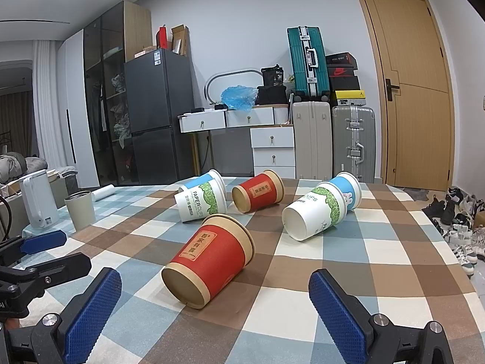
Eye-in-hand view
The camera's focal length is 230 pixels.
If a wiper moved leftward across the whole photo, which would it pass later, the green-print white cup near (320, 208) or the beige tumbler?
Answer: the beige tumbler
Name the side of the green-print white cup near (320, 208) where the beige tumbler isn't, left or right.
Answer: right
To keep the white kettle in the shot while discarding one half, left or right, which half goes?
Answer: right
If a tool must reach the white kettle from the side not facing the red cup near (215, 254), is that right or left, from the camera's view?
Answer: left
